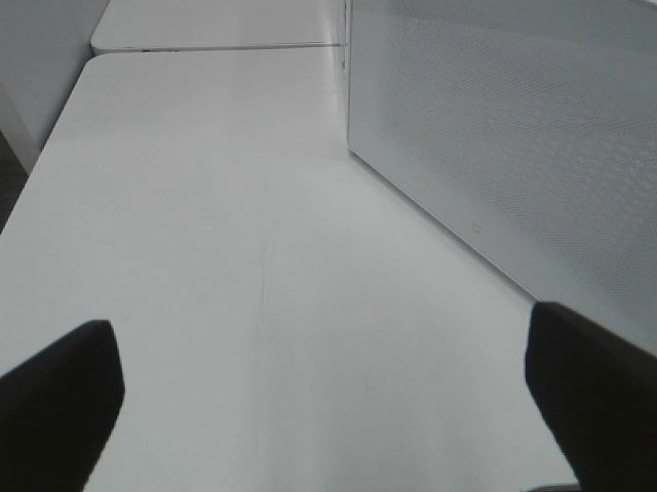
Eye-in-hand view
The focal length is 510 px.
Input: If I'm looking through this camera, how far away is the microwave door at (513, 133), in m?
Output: About 0.368 meters.
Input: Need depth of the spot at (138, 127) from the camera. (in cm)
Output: Roughly 62.4 centimeters from the viewpoint.
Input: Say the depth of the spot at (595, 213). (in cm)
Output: Somewhere near 34.1 centimeters.
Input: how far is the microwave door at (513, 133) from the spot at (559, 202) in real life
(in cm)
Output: About 5.9 centimeters apart.
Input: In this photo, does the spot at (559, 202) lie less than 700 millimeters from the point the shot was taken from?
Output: Yes
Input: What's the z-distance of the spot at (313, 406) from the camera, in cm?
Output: I'd estimate 37.6 centimeters.
